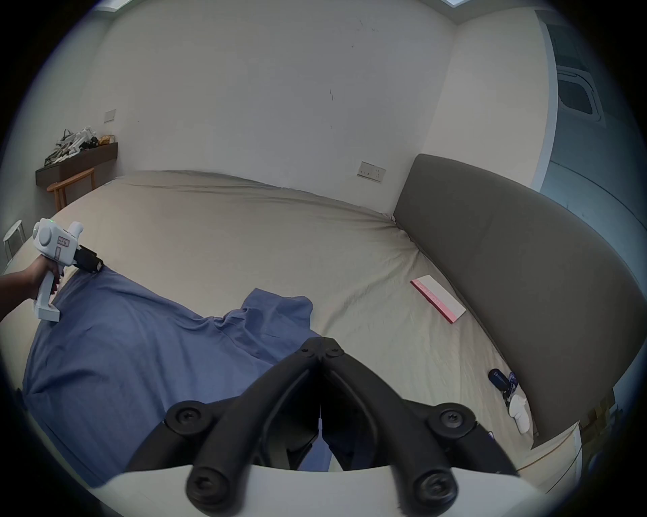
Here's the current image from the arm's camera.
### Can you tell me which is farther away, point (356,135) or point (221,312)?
Point (356,135)

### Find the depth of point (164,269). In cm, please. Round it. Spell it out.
Thirty-five centimetres

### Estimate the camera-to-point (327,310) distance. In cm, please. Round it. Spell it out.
Forty-two centimetres

